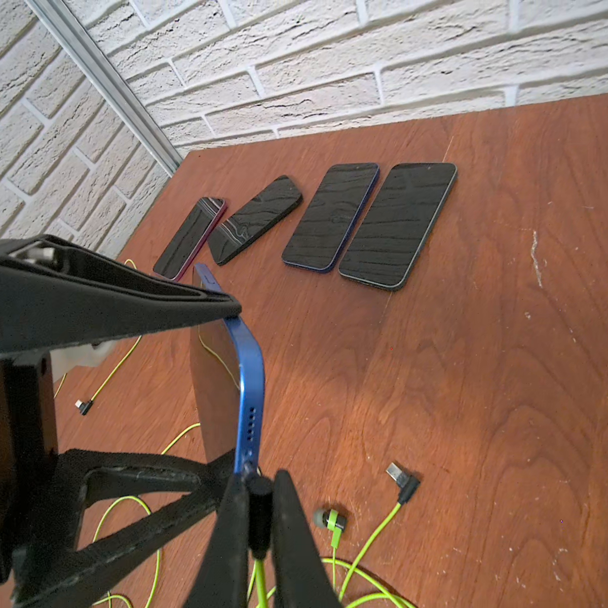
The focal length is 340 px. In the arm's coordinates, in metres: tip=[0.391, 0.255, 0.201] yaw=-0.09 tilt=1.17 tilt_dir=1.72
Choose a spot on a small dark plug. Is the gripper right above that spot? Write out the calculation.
Small dark plug: pixel (259, 500)
Going straight down, the gripper lands at: (264, 493)
Gap right in the picture ≈ 0.007 m
Gap up in the picture ≈ -0.004 m
Picture right, in the arm's axes = (cos(yaw), sin(yaw)) = (cos(-0.09), sin(-0.09)) = (0.996, -0.090)
Picture up, in the arm's axes = (-sin(yaw), cos(yaw)) = (0.090, 0.996)
Move = gap right · picture right + gap up · picture up = 0.007 · (0.996, -0.090) + (-0.004) · (0.090, 0.996) = (0.007, -0.005) m
Target = tip + move = (0.391, 0.255) + (0.007, -0.005) = (0.398, 0.250) m
Distance to move = √(0.007² + (-0.005)²) = 0.009 m
Lined up (within 0.02 m)? 0.009 < 0.02, so yes
